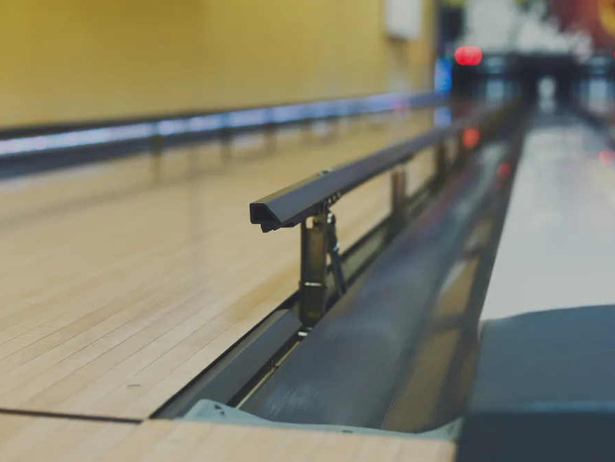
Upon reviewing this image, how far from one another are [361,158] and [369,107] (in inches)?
429

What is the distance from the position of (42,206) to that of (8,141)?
0.69m

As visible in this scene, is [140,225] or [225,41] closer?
[140,225]

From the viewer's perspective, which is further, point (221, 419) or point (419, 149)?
point (419, 149)

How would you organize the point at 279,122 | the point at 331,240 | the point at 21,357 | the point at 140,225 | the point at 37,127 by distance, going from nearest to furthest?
the point at 21,357
the point at 331,240
the point at 140,225
the point at 37,127
the point at 279,122

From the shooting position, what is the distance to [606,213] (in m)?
3.89

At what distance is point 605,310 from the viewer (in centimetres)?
210

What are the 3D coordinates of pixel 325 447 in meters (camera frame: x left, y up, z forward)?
(-0.03, -0.41, 1.67)

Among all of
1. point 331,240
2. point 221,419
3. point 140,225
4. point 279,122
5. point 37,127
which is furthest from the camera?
point 279,122

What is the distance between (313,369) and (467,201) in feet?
12.7

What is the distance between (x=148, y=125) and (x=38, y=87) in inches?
44.4

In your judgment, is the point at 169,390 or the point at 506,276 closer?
the point at 169,390

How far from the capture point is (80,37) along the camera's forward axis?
8005mm

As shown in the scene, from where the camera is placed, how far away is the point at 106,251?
3.81m

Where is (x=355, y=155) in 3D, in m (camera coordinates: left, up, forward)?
(-0.49, 0.77, 8.90)

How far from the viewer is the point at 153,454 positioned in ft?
5.36

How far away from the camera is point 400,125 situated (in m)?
14.6

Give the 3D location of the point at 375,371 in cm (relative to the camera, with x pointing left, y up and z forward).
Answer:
(-19, -40, 247)

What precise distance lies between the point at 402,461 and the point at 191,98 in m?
8.11

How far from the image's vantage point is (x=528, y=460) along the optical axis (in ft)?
4.95

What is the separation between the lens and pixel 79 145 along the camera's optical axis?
6282mm

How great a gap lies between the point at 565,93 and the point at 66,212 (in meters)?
20.1

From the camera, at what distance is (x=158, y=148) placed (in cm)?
713
